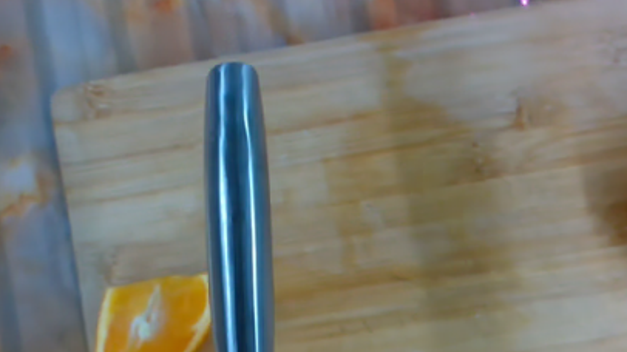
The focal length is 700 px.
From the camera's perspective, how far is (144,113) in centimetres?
33.0

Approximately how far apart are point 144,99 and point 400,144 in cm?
12.4

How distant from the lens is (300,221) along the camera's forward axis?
1.085 ft

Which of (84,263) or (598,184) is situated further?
(598,184)

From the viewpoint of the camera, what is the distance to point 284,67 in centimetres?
33.8

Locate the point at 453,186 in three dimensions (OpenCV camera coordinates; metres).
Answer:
(0.066, 0.005, 0.337)

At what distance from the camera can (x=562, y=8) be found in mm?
349

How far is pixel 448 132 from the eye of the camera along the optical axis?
33.9 cm

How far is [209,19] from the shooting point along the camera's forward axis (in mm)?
351

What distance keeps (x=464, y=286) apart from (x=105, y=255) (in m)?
0.170

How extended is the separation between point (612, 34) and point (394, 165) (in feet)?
0.393

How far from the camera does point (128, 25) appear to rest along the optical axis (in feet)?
1.142

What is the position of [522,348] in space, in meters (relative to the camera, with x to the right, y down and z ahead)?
(0.097, 0.081, 0.333)

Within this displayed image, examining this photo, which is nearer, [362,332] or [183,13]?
[362,332]

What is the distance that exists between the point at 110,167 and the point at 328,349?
135mm

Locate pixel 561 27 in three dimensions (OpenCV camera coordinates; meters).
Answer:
(0.117, -0.070, 0.348)

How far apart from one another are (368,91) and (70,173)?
5.80 inches

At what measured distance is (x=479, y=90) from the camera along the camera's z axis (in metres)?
0.342

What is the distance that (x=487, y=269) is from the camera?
335mm

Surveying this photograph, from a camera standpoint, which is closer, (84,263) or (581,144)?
(84,263)

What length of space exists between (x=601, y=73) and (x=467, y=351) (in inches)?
5.72
